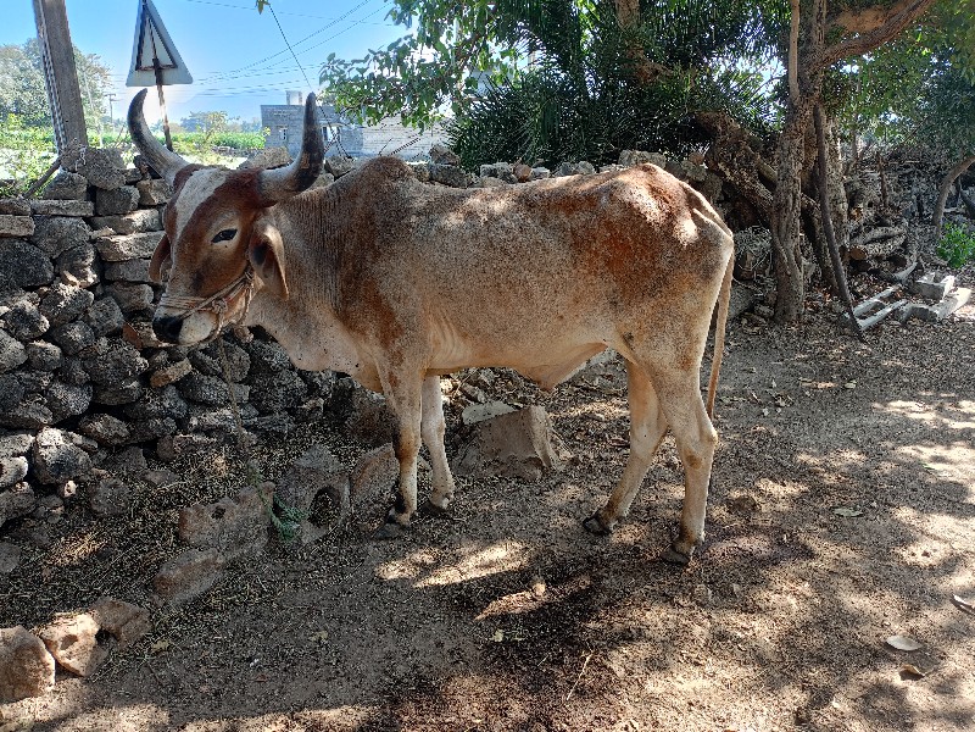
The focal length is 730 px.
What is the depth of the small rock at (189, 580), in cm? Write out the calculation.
Edge pixels: (154, 596), (224, 558)
Real size ≈ 34.3 cm
Apparent size = √((224 − 154)² + (596 − 558)²) = 80 px
Depth = focal length × real size ÷ apparent size = 730 × 34.3 ÷ 80 = 313.0 cm
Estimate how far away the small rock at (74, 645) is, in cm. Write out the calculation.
Edge pixels: (56, 617), (95, 671)
Real size ≈ 24.6 cm
Apparent size = √((95 − 56)² + (671 − 617)²) = 67 px
Depth = focal length × real size ÷ apparent size = 730 × 24.6 ÷ 67 = 268.0 cm
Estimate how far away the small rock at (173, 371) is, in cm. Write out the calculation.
Edge pixels: (149, 382), (192, 366)
Real size ≈ 25.7 cm
Apparent size = √((192 − 149)² + (382 − 366)²) = 46 px
Depth = focal length × real size ÷ apparent size = 730 × 25.7 ÷ 46 = 407.8 cm
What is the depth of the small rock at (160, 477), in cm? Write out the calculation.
Edge pixels: (142, 479), (178, 476)
Real size ≈ 19.7 cm
Apparent size = √((178 − 142)² + (479 − 476)²) = 36 px
Depth = focal length × real size ÷ apparent size = 730 × 19.7 ÷ 36 = 399.5 cm
